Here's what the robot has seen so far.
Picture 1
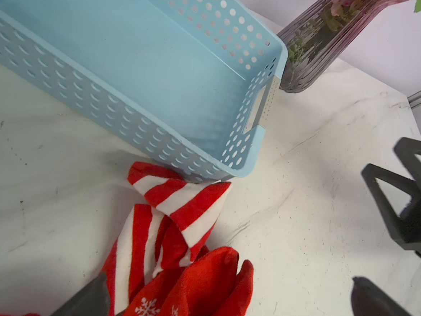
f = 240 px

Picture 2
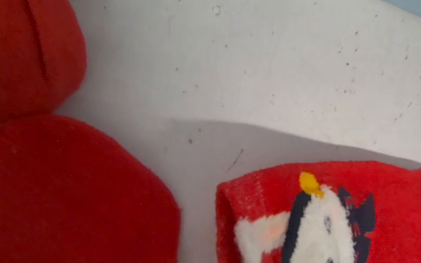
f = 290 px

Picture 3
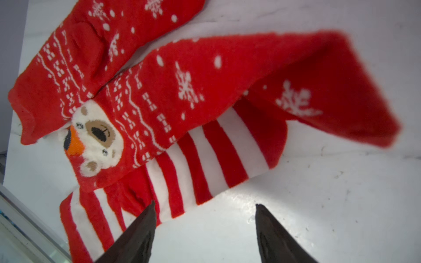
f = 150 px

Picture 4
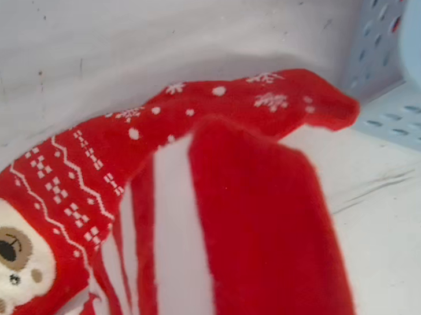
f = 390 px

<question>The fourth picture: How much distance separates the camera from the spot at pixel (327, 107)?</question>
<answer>The z-distance from the camera to the spot at pixel (327, 107) is 22.0 centimeters.</answer>
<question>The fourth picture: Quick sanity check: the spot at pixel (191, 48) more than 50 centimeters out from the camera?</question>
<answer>Nope.</answer>
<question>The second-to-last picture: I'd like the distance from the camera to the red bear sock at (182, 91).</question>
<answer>Looking through the camera, the red bear sock at (182, 91) is about 8.4 centimeters away.</answer>
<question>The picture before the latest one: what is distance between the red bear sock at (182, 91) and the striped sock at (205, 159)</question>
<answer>A string stretched from the red bear sock at (182, 91) to the striped sock at (205, 159) would measure 5.2 centimeters.</answer>
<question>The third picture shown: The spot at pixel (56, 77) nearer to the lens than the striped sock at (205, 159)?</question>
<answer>Nope.</answer>
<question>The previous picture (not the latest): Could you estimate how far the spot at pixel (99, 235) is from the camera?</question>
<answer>The camera sees the spot at pixel (99, 235) at a depth of 15.5 centimeters.</answer>
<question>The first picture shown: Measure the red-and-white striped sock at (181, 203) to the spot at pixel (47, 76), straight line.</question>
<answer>Between the red-and-white striped sock at (181, 203) and the spot at pixel (47, 76), the distance is 15.5 centimeters.</answer>
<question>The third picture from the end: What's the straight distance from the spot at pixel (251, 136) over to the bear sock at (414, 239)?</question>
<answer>The spot at pixel (251, 136) and the bear sock at (414, 239) sit about 11.0 centimeters from each other.</answer>
